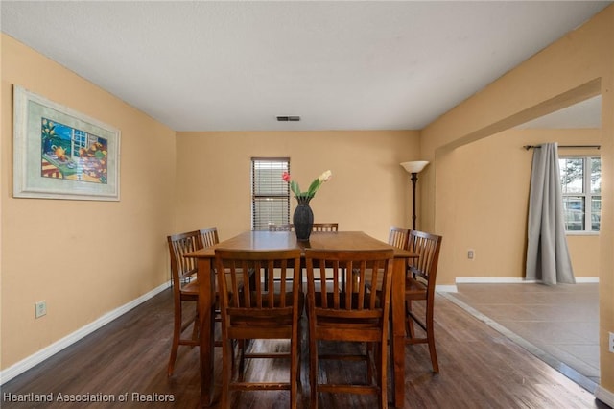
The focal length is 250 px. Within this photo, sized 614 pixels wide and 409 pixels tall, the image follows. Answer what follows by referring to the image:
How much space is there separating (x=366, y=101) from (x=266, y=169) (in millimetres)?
1915

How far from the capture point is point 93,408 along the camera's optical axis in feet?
4.93

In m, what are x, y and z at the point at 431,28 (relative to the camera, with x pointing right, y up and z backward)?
(0.82, 1.16, -1.66)

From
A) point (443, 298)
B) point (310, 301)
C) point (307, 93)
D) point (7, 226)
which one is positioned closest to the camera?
point (310, 301)

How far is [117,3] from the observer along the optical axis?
1.46 m

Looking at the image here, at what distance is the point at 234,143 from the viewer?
404 centimetres

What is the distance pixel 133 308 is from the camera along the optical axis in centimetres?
299

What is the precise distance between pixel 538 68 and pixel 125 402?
12.2 feet

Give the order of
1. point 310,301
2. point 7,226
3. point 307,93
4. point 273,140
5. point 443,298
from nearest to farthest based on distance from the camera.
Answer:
1. point 310,301
2. point 7,226
3. point 307,93
4. point 443,298
5. point 273,140

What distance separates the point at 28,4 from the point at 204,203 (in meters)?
2.83

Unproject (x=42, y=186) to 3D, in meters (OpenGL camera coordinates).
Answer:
(-2.07, 0.14, -1.97)

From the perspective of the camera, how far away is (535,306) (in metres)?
3.03

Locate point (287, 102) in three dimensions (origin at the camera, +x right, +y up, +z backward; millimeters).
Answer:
(-226, 1175, -2900)

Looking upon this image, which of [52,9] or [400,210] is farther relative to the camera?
[400,210]

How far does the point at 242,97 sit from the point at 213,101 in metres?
0.37

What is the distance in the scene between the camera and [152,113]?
10.8 ft

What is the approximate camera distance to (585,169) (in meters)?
4.09

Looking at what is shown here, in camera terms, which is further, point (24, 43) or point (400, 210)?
point (400, 210)

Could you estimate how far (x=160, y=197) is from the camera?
11.9 ft

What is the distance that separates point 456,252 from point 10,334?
4.94 meters

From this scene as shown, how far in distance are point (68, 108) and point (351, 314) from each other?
9.32 ft

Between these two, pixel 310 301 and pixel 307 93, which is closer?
pixel 310 301

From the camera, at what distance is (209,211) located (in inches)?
160
